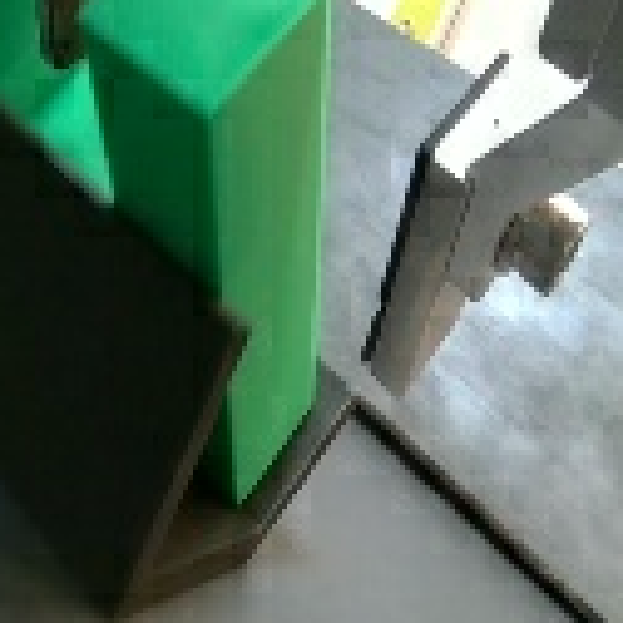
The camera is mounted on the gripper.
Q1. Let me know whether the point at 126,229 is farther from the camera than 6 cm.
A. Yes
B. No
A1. A

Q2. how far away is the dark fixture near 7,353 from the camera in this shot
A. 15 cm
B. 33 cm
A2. A

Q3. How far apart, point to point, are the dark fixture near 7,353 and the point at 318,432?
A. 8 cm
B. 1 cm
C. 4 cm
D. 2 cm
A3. A

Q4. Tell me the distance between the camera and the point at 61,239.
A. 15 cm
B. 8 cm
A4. A

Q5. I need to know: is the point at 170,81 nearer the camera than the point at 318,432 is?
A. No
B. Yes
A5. B

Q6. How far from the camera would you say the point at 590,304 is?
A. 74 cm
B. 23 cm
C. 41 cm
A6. C

